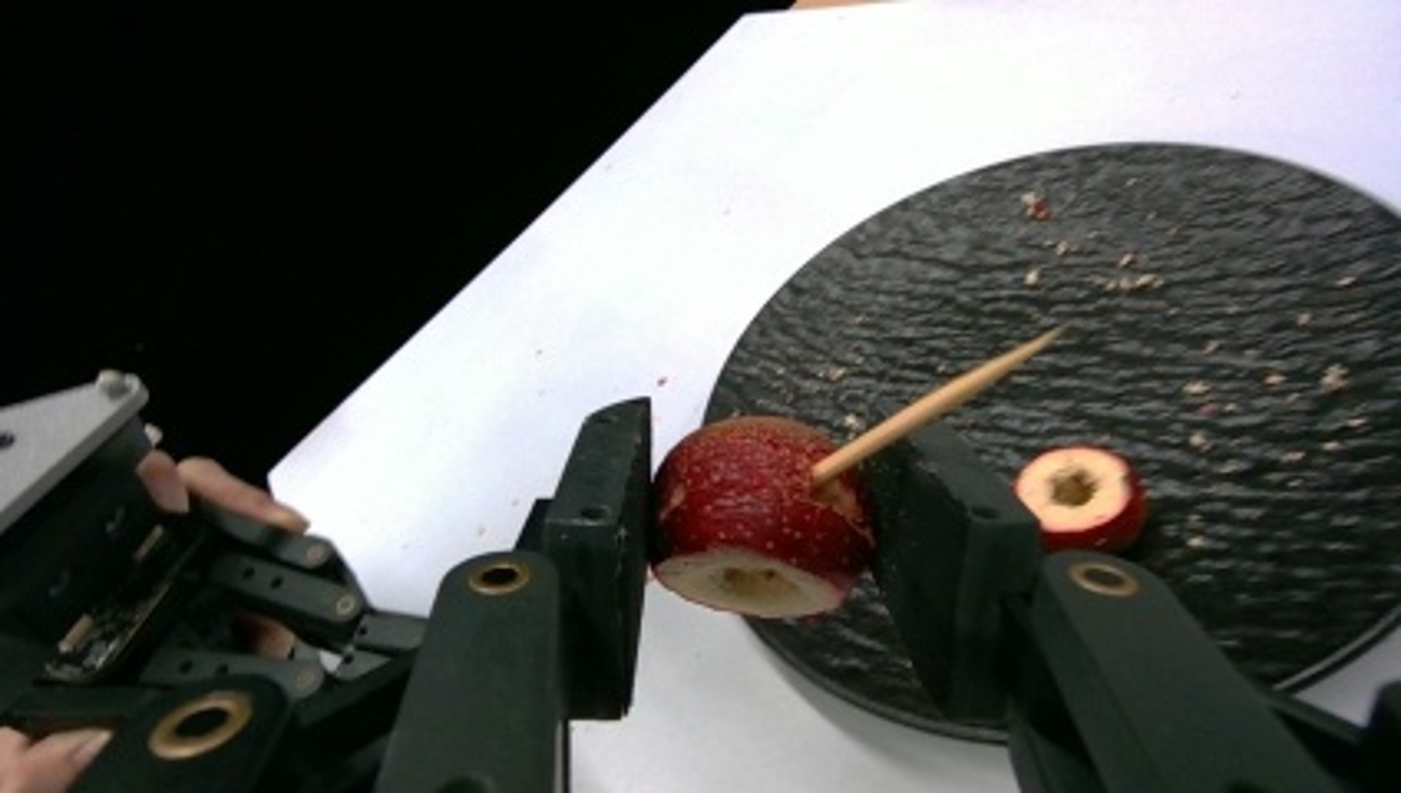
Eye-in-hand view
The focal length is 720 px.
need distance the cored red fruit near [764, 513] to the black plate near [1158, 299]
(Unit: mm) Roughly 188 millimetres.
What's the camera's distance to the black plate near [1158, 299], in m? About 0.216 metres.
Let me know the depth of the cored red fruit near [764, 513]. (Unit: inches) Looks like 3.5 inches.
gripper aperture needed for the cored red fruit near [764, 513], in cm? I'd estimate 2.7 centimetres.
